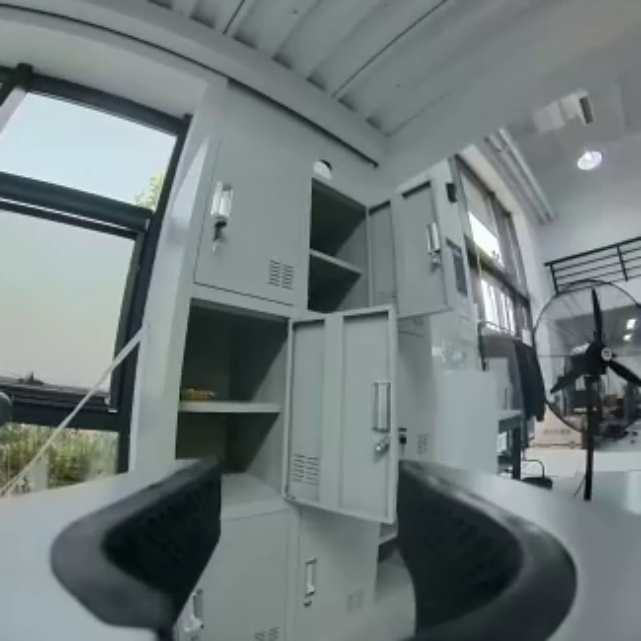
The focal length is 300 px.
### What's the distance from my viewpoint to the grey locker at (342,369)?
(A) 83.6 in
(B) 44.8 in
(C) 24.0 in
(C)

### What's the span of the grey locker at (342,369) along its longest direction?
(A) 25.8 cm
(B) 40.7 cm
(B)

